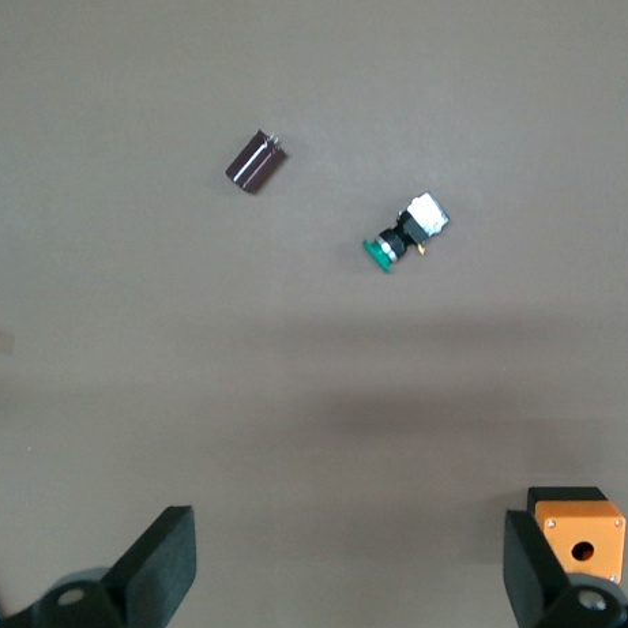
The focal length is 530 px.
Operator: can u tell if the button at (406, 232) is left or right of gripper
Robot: Right
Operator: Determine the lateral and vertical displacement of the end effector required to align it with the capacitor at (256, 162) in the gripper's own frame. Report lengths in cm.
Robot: Left: 10.5 cm, up: 17.3 cm
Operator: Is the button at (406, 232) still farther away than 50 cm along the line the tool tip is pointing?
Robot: No
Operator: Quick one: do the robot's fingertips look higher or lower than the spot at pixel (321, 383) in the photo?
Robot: Lower
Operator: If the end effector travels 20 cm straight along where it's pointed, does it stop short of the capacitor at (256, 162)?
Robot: Yes
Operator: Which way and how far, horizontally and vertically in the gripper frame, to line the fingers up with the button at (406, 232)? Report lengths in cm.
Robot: Right: 3.0 cm, up: 11.0 cm
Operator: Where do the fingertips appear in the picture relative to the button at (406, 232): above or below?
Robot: Below
